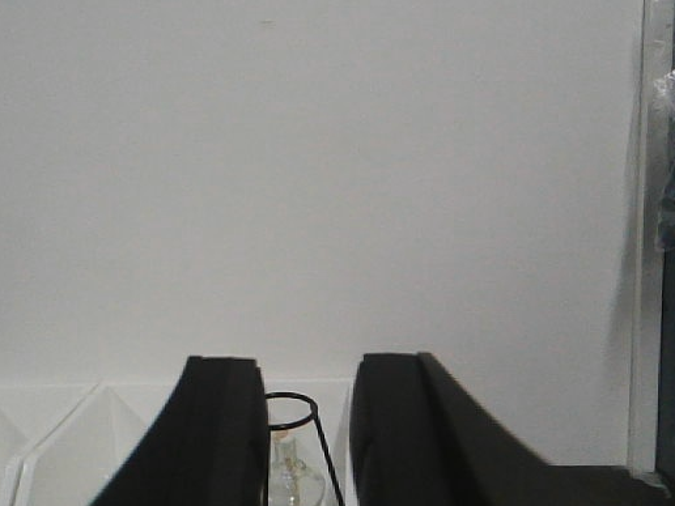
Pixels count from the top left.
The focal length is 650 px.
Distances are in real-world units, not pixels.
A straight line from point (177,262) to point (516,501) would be 70.1 cm long.
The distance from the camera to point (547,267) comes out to 73.5 cm.
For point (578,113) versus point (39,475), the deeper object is point (578,113).
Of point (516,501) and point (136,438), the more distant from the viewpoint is point (136,438).
